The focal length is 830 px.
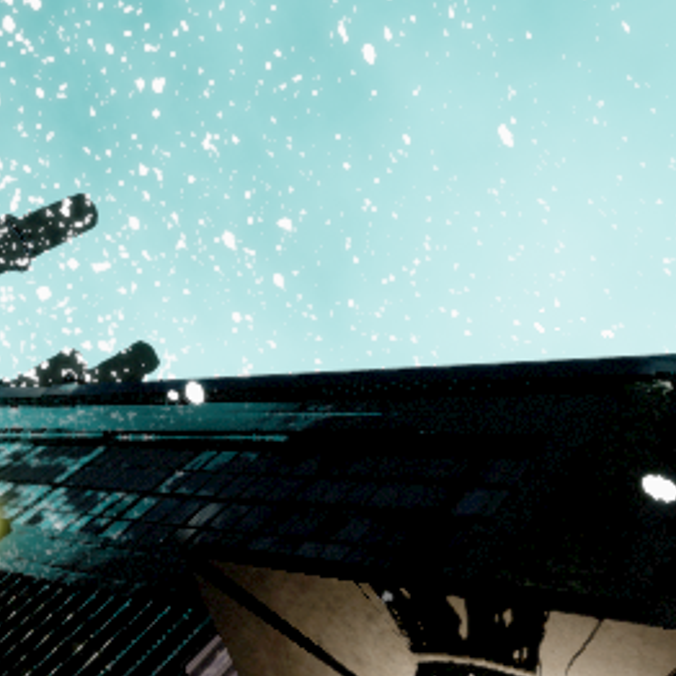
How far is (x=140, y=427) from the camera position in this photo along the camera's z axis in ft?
24.5

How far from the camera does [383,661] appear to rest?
3490 mm

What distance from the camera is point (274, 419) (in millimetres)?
6663

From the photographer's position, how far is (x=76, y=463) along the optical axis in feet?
24.7

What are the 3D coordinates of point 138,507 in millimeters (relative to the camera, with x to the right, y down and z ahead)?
(-1561, 1334, 6220)

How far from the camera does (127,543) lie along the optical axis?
5.38m

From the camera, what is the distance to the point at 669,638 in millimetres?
2642

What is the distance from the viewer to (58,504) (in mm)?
6737

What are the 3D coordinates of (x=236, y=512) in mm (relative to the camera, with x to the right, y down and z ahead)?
(-721, 1244, 5661)

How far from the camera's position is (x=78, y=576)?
5.14 metres

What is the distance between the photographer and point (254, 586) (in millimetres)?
3768
